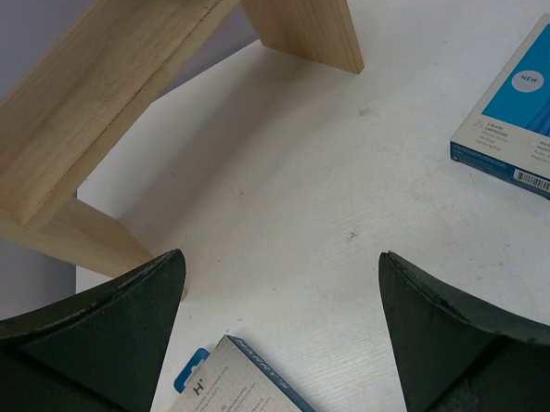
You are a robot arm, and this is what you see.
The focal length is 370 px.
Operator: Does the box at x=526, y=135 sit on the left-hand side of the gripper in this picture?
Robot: no
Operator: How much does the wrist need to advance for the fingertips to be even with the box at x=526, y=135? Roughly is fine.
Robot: roughly 20 centimeters
